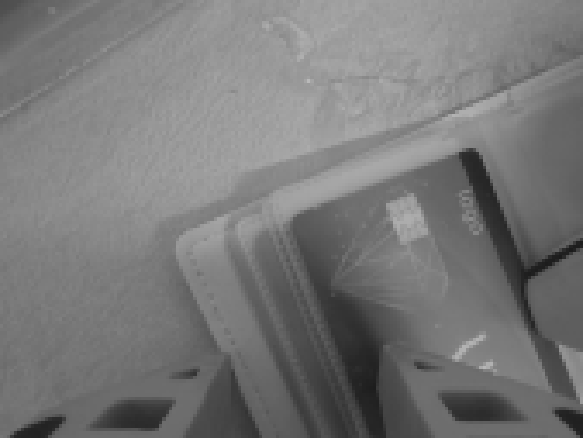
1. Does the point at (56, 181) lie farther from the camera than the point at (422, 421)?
yes
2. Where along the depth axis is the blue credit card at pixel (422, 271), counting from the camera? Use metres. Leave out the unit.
0.099
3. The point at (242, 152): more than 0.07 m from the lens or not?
yes
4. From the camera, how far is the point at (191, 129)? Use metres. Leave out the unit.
0.105
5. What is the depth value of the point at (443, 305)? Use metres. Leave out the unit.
0.099
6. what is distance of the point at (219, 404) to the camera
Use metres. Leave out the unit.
0.082
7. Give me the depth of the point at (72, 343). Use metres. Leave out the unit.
0.098
